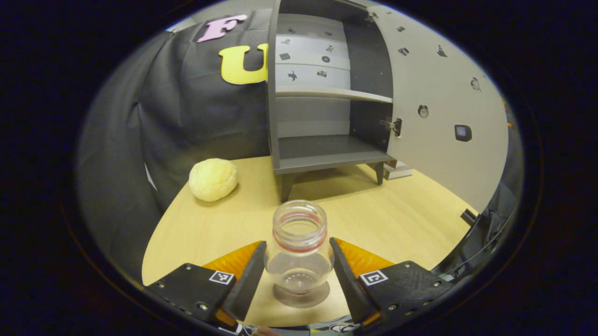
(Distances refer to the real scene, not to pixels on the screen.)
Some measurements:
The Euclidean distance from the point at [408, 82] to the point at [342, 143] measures 34 cm.
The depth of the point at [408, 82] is 27 cm.
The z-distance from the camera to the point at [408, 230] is 28 cm.
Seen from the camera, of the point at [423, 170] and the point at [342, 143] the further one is the point at [342, 143].
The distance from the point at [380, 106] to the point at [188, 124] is 87 cm.
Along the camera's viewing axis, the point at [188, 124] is 58 cm out.
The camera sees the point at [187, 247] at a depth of 24 cm.
